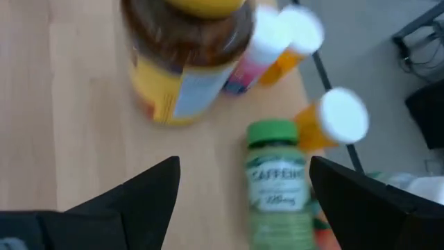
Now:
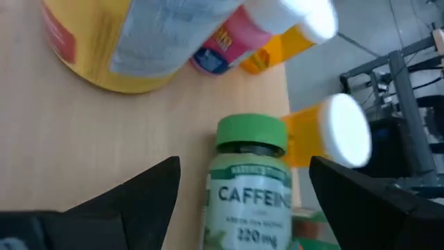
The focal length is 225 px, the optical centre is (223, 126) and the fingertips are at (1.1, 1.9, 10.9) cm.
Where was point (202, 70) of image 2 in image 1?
[229, 94]
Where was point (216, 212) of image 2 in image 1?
[252, 188]
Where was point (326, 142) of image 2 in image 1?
[324, 130]
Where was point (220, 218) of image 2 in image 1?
[255, 191]
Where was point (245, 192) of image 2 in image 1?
[268, 173]
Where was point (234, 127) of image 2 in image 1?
[256, 131]
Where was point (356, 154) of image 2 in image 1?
[354, 133]
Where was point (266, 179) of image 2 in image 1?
[283, 162]
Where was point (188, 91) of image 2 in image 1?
[223, 111]
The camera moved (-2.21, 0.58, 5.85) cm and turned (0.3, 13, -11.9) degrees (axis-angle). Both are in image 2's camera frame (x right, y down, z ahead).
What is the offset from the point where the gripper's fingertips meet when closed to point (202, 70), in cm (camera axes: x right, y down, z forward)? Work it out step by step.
Match in image 1: (229, 94)
Lens distortion: small
With the camera's turn undone = (229, 94) rotated by (-0.3, -13, 11.9) degrees = (184, 91)
Disparity in y = 91 - 70 = 21 px
Pixels from centre = 91 - 126 = -35 px
Depth = (focal length * move down - pixels from centre * move ahead) / disparity = (225 * 0.58 - (-35) * 5.85) / 21 = (130.5 - (-204.75)) / 21 = 335.25 / 21 = 16.0 cm
Right of the camera = (x - centre x) * depth / focal length = (202 - 223) * 16.0 / 225 = -1.5 cm
Down from the camera = (y - centre y) * depth / focal length = (70 - 126) * 16.0 / 225 = -4.0 cm
From the fingertips = (right, down, depth) - fingertips = (-1.5, -4.0, 16.0) - (1.1, 1.9, 10.9) = (-2.6, -5.9, 5.1) cm
Between the fingers? no
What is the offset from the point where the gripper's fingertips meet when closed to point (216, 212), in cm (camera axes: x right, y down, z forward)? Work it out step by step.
Match in image 1: (252, 188)
Lens distortion: small
With the camera's turn undone = (252, 188) rotated by (-0.3, -13, 11.9) degrees = (187, 189)
Disparity in x = 187 - 216 = -29 px
Pixels from centre = 187 - 223 = -36 px
Depth = (focal length * move right - pixels from centre * move ahead) / disparity = (225 * (-2.21) - (-36) * 5.85) / (-29) = (-497.25 - (-210.6)) / (-29) = -286.65 / (-29) = 9.9 cm
Right of the camera = (x - centre x) * depth / focal length = (216 - 223) * 9.9 / 225 = -0.3 cm
Down from the camera = (y - centre y) * depth / focal length = (212 - 126) * 9.9 / 225 = 3.8 cm
From the fingertips = (right, down, depth) - fingertips = (-0.3, 3.8, 9.9) - (1.1, 1.9, 10.9) = (-1.4, 1.9, -1.0) cm
Between the fingers? maybe
